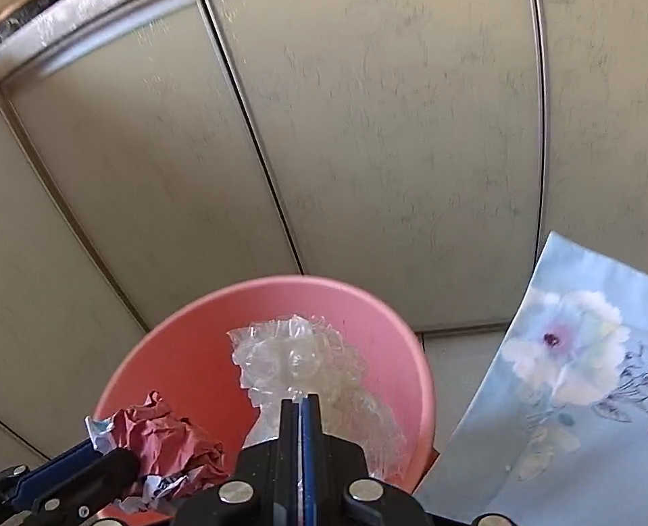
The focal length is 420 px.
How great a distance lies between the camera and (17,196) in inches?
20.82

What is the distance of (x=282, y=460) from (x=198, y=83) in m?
0.52

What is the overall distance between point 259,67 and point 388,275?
0.39m

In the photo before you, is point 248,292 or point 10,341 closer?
point 248,292

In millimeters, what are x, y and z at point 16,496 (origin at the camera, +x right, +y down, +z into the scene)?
(-133, 99, 122)

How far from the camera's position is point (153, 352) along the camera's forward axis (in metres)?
0.29

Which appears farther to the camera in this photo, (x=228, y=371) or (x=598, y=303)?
(x=228, y=371)

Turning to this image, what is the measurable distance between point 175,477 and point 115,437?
0.04 m

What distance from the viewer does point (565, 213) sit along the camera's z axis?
0.57 meters

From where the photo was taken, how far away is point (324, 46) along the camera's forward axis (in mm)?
458

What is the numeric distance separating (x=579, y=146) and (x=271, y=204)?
1.521 ft

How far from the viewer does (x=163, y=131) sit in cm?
54.2

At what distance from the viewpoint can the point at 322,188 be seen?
0.59 m

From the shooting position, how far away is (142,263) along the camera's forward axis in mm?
711

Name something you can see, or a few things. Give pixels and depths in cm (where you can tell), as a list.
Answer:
- blue floral cloth [599,431]: 17.1 cm
- crumpled clear plastic bag [295,360]

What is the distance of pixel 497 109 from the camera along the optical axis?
48.5 cm

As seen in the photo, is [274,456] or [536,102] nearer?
[274,456]

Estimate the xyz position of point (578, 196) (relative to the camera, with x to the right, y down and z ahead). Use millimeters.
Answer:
(389, -110, 547)
